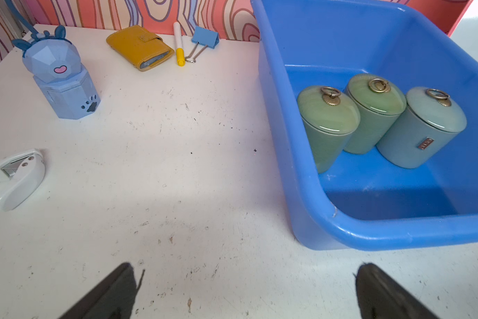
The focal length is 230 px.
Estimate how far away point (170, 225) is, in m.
0.264
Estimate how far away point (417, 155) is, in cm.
33.1
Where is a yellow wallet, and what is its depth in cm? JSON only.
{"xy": [139, 45], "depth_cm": 42.7}
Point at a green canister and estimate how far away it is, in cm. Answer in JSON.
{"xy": [377, 95], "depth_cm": 30.1}
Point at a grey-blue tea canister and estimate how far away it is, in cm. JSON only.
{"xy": [432, 120], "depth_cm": 29.5}
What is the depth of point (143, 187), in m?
0.287
